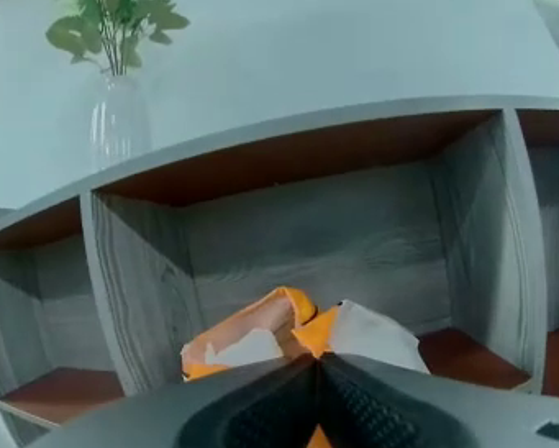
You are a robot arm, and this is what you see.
Input: Depth to the surface at (x=235, y=63), please. Use cm. Just the number.
Output: 29.4
Input: Depth to the surface at (x=140, y=284), please. Use cm. Just the number.
Output: 20.3
Input: Depth to the surface at (x=520, y=174), please. Use cm. Just the number.
Output: 12.0
Input: Depth to the surface at (x=364, y=268), please. Use cm. Just the number.
Output: 26.2
Input: Depth to the surface at (x=249, y=58), please. Use cm. Just the number.
Output: 29.2
Input: Depth to the surface at (x=233, y=118), please. Use cm. Just the number.
Output: 29.0
Input: What distance is the surface at (x=217, y=250) from the camera at (cm)? Just the number.
Output: 28.8
